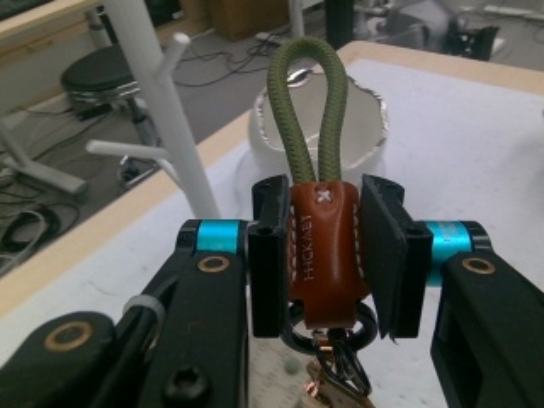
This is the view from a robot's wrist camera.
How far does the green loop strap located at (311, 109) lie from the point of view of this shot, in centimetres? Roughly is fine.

39 cm, roughly.

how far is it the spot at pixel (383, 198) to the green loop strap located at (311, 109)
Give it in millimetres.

Looks like 310 mm.

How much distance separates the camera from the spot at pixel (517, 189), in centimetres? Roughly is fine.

Roughly 36 cm from the viewpoint.

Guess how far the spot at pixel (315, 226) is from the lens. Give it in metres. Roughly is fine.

Maybe 0.11 m.

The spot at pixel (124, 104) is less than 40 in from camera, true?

no

